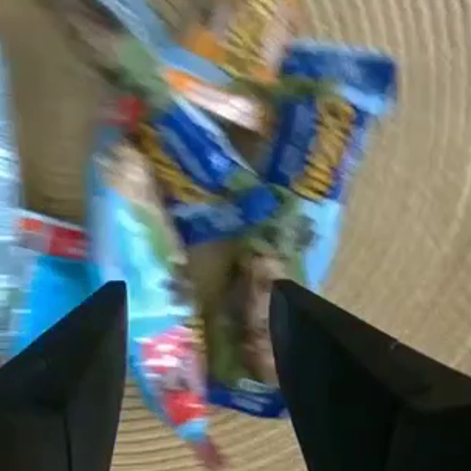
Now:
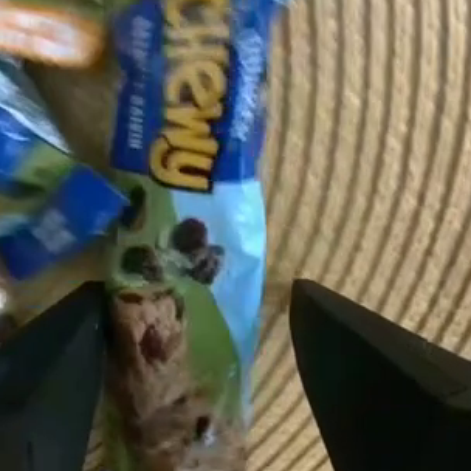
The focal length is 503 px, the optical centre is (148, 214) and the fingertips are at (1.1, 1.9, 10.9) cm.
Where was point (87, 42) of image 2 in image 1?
[260, 116]
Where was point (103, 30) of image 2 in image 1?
[271, 111]
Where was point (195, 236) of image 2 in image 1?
[307, 225]
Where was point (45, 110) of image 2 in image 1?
[235, 149]
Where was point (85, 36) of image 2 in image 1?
[261, 113]
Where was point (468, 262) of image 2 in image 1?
[448, 272]
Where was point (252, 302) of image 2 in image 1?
[323, 268]
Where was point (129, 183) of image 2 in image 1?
[278, 192]
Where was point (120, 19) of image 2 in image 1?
[284, 107]
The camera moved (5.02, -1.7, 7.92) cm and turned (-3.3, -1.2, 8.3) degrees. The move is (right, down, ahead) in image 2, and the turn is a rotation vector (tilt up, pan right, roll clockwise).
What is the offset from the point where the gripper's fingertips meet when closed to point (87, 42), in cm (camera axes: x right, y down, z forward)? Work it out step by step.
In image 1: (260, 116)
Lens distortion: small
Corrected for the turn = (260, 116) rotated by (3.3, 1.2, -8.3) degrees = (255, 69)
Parallax in x = 255 - 87 = 168 px
Pixels from centre = 255 - 148 = 107 px
Depth = (focal length · move right - pixels from centre · move ahead) / parallax = (503 · 5.02 - 107 · 7.92) / 168 = (2525.06 - 847.44) / 168 = 1677.62 / 168 = 10.0 cm
Right of the camera = (x - centre x) · depth / focal length = (87 - 148) · 10.0 / 503 = -1.2 cm
Down from the camera = (y - centre y) · depth / focal length = (42 - 214) · 10.0 / 503 = -3.4 cm
From the fingertips = (right, down, depth) - fingertips = (-1.2, -3.4, 10.0) - (1.1, 1.9, 10.9) = (-2.3, -5.3, -0.9) cm
If I closed now, would that point be between the fingertips? no
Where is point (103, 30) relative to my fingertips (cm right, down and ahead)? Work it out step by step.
In image 1: (271, 111)
Lens distortion: small
Corrected for the turn = (271, 111) rotated by (3.3, 1.2, -8.3) degrees = (265, 62)
Parallax in x = 265 - 103 = 162 px
Pixels from centre = 265 - 148 = 117 px
Depth = (focal length · move right - pixels from centre · move ahead) / parallax = (503 · 5.02 - 117 · 7.92) / 162 = (2525.06 - 926.64) / 162 = 1598.42 / 162 = 9.9 cm
Right of the camera = (x - centre x) · depth / focal length = (103 - 148) · 9.9 / 503 = -0.9 cm
Down from the camera = (y - centre y) · depth / focal length = (30 - 214) · 9.9 / 503 = -3.6 cm
From the fingertips = (right, down, depth) - fingertips = (-0.9, -3.6, 9.9) - (1.1, 1.9, 10.9) = (-2.0, -5.5, -1.0) cm
If I closed now, would that point be between the fingertips? no
